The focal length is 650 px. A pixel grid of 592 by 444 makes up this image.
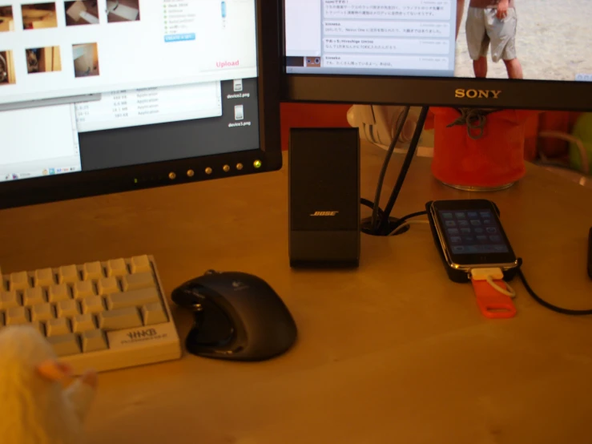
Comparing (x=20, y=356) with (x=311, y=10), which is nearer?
(x=20, y=356)

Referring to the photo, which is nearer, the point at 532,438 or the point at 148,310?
the point at 532,438

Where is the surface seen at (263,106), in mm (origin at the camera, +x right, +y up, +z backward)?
(-31, 114, -640)

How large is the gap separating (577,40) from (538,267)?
0.75 ft

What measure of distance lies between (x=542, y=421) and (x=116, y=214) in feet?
1.78

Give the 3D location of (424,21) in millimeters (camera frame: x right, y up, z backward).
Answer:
(132, 205, -664)

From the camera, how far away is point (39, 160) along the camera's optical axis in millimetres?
582

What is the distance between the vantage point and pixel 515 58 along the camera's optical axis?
0.66 meters

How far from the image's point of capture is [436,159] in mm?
885

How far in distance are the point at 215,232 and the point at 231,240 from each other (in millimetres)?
29

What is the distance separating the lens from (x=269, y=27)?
61 cm

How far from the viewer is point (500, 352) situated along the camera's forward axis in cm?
54

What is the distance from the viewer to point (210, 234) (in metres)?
0.74

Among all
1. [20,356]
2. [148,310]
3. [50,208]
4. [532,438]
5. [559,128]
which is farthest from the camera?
[559,128]

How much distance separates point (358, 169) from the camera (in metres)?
0.66

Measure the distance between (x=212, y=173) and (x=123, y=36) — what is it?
0.15 metres

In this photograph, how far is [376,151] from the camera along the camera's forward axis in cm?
100

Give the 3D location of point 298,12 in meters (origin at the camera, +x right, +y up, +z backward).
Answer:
(0.00, 0.22, -0.67)

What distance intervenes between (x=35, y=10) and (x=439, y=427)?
0.46 m

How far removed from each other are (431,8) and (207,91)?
24 cm

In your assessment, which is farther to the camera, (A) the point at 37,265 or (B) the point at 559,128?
(B) the point at 559,128

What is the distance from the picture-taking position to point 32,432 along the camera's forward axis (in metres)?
0.35

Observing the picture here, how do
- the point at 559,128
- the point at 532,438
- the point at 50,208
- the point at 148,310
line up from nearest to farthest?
the point at 532,438 < the point at 148,310 < the point at 50,208 < the point at 559,128
